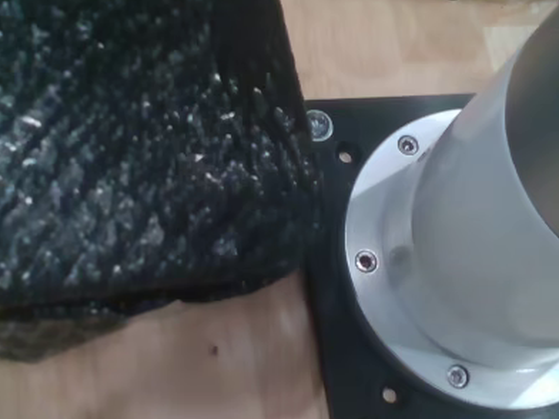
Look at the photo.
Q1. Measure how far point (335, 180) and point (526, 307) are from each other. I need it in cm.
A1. They're about 10.7 cm apart.

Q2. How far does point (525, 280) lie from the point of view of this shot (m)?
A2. 0.253 m.

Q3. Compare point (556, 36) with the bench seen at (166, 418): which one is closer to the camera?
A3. Point (556, 36) is in front.

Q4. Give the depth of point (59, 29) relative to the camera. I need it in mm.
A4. Estimated at 245 mm.

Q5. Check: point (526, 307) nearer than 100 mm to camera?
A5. no

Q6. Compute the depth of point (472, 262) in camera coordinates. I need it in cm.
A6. 27.3 cm.

